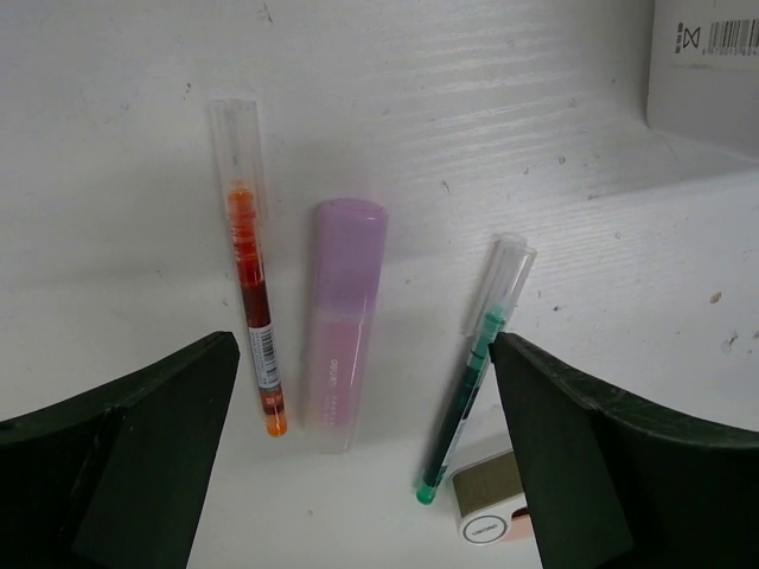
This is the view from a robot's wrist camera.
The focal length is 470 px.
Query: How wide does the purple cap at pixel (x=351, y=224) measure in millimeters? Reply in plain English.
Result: The width across the purple cap at pixel (x=351, y=224) works out to 25 mm.
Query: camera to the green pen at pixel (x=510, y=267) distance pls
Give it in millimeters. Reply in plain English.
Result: The distance from the camera to the green pen at pixel (x=510, y=267) comes out to 186 mm.
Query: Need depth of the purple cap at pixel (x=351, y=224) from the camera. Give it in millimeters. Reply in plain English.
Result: Relative to the camera, the purple cap at pixel (x=351, y=224) sits at a depth of 171 mm.
